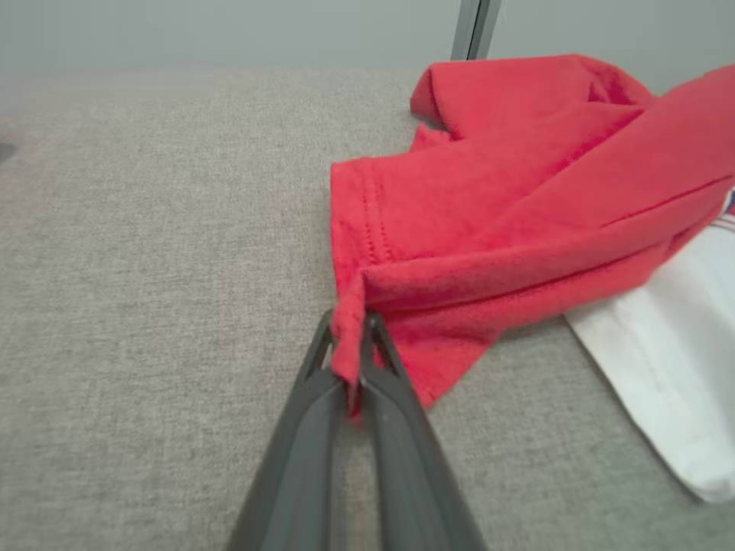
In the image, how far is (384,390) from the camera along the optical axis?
73 mm

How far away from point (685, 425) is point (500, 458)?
0.184ft

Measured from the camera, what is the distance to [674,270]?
131mm

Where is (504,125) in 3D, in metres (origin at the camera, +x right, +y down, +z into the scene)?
(0.065, -0.070, 0.179)

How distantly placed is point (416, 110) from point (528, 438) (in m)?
0.188

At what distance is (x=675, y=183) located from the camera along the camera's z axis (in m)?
0.134

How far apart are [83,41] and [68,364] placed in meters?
0.597

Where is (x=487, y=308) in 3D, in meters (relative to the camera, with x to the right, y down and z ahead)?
(0.038, 0.010, 0.118)

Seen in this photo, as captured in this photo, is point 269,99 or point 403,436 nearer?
point 403,436

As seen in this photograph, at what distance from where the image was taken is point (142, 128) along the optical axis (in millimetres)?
209

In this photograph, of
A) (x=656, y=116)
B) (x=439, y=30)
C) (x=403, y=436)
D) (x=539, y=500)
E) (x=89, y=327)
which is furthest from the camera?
(x=439, y=30)

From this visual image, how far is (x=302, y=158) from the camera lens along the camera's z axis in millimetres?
188

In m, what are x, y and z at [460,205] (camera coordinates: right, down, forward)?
(0.035, -0.026, 0.142)

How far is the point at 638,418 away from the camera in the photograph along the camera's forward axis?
0.106 meters

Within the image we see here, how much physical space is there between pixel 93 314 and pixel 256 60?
55.6 centimetres

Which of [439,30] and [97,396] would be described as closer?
[97,396]

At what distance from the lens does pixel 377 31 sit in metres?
0.568

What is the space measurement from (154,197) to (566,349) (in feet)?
0.575

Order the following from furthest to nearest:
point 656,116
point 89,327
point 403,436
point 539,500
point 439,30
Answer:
point 439,30
point 656,116
point 89,327
point 539,500
point 403,436

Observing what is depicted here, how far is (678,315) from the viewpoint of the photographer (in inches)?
4.85

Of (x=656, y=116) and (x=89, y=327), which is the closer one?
(x=89, y=327)

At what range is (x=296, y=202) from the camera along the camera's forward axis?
0.165 metres
